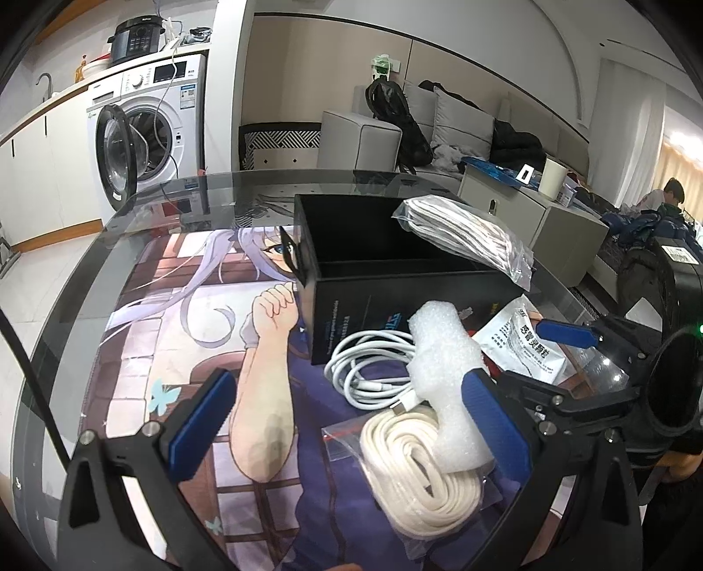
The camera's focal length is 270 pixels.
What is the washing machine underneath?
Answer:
The washing machine is under the kitchen counter.
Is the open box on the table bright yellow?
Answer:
No, the box is black.
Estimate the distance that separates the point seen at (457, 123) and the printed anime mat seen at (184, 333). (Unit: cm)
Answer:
I'd say 164.3 centimetres.
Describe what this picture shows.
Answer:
A gripper with blue pads reaches over a glass table holding an anime-print mat, an open box, bundled white cables and packaging, with a kitchen area and a living area behind.
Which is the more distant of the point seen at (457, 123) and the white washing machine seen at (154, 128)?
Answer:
The point seen at (457, 123) is further.
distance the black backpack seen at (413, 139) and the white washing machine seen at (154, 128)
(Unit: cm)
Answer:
Just about 113.5 centimetres.
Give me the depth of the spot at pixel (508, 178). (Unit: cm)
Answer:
The spot at pixel (508, 178) sits about 73.8 centimetres away.
